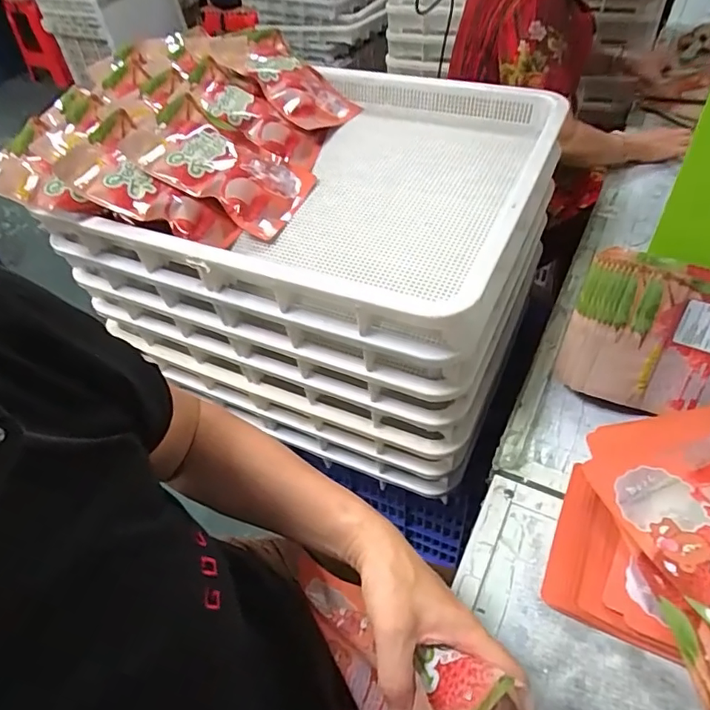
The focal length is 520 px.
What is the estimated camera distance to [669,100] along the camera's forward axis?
3.468 feet

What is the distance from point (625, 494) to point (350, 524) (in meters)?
0.296

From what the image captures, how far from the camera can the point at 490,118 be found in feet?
2.608

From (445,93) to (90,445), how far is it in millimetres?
754

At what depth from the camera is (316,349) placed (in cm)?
63.7

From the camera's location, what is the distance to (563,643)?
0.470 metres

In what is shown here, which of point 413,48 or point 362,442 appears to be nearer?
point 362,442

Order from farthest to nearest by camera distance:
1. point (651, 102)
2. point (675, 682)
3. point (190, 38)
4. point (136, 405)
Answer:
point (651, 102) > point (190, 38) > point (675, 682) > point (136, 405)

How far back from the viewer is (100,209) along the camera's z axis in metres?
0.647

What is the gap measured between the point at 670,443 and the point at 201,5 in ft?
8.958

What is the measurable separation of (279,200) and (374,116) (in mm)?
257

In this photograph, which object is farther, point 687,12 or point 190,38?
point 687,12

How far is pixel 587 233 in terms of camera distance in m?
0.870

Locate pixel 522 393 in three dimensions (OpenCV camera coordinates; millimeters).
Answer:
(213, 48, 658)

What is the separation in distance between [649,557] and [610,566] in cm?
3.6

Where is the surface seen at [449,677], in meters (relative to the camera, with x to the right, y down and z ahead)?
(0.060, 0.205, 0.330)

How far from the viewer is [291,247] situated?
25.60 inches

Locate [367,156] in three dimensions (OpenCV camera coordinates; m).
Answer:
(0.018, -0.297, 0.778)

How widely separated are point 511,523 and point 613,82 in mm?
1033

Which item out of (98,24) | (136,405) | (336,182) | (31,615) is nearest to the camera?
(31,615)

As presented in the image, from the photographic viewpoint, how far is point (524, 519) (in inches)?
21.76

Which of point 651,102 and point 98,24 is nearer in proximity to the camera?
point 651,102

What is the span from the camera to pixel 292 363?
69.8cm
